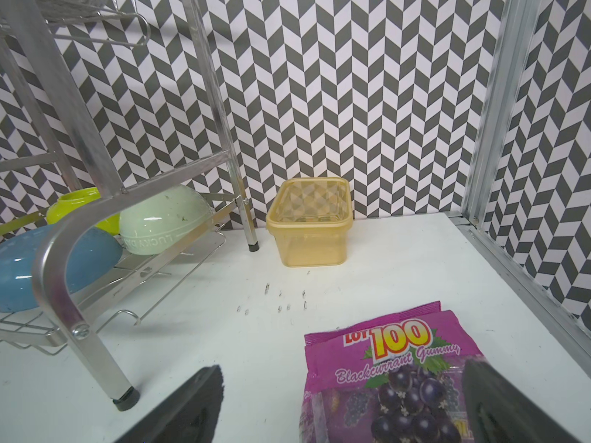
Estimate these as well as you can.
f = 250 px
From this vantage point, how far off is pixel (115, 181)? Roughly is fine. Answer in a sentence.
The distance from the camera to pixel (115, 181) is 207 millimeters.
Please report the distance between the lens and pixel (505, 308). Roughly is fine. Answer in a sentence.
The depth of pixel (505, 308) is 256 millimeters.
Estimate the extra distance from the camera to pixel (120, 151) compared with pixel (362, 331). Roughly is fine. Answer in a sentence.
The distance from the camera to pixel (120, 151) exceeds that to pixel (362, 331) by 263 millimeters.
Pixel (362, 331) from pixel (115, 181), distance? Roughly is fine. Answer in a sentence.
A straight line from pixel (362, 331) to pixel (115, 181) would be 222 millimeters long.
If I drew a straight line from pixel (236, 64) to pixel (120, 151), how long would it be? Roughly is fine. Answer in a sentence.
Between pixel (236, 64) and pixel (120, 151), the distance is 244 millimeters.
